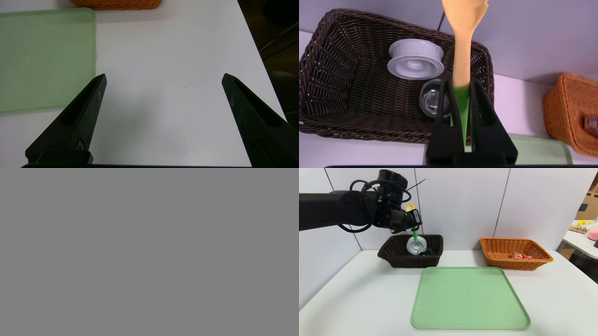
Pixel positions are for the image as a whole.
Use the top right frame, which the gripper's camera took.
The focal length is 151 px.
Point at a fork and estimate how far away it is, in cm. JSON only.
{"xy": [462, 46], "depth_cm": 11.7}
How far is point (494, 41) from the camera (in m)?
0.31
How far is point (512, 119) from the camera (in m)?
0.40
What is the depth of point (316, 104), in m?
0.22
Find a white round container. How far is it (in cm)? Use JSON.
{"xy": [415, 63], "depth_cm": 29.2}
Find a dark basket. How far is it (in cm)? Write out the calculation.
Pixel: (329, 70)
Edge pixels: (362, 139), (385, 16)
Apparent size = √((385 - 362)² + (139 - 16)²) = 125 px
Actual size ≈ 20.3 cm
Depth = focal length · actual size / apparent size = 151 · 20.3 / 125 = 24.5 cm
